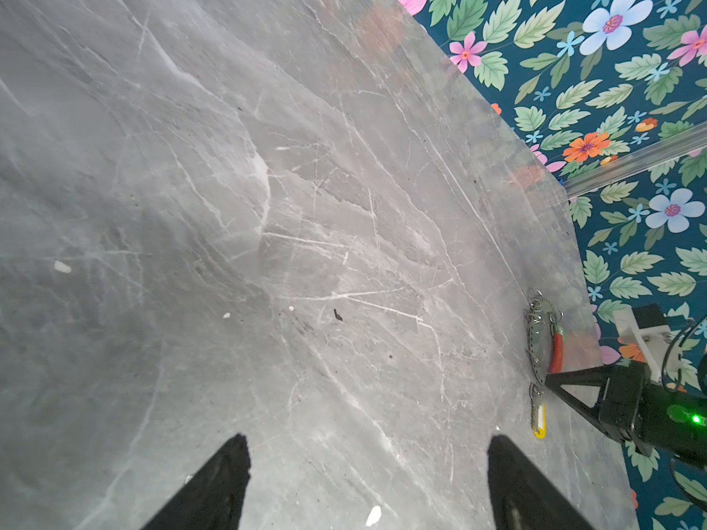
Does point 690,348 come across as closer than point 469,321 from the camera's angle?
No

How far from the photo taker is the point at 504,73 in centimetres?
53.0

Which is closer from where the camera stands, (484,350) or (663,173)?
(484,350)

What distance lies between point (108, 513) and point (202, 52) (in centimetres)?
23.2

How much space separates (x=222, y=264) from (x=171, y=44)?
0.418ft

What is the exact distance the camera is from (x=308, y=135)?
9.86 inches

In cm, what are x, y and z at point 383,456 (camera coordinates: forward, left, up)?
(21.9, -2.1, -12.5)

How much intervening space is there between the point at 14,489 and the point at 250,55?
24.6 cm

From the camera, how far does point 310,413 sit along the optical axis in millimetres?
194

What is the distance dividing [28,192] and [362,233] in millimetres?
186

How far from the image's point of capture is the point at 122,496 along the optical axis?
0.442 ft

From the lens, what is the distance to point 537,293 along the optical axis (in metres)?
0.471

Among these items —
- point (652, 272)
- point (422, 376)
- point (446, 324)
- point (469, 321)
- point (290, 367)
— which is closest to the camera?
point (290, 367)

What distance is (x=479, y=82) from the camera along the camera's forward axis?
54.6 centimetres

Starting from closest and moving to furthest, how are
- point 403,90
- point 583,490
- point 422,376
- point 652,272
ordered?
point 422,376 → point 403,90 → point 583,490 → point 652,272

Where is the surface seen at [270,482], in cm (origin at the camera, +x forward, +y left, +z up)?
(17.0, 4.3, -10.7)

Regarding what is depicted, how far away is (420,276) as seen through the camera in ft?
0.971

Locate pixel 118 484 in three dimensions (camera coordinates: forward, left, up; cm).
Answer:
(13.5, 9.5, -8.4)

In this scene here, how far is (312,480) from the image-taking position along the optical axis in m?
0.184

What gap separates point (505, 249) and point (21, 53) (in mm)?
458

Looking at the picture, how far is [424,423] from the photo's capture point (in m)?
0.252

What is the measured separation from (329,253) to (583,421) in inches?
19.50

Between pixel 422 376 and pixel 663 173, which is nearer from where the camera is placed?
pixel 422 376
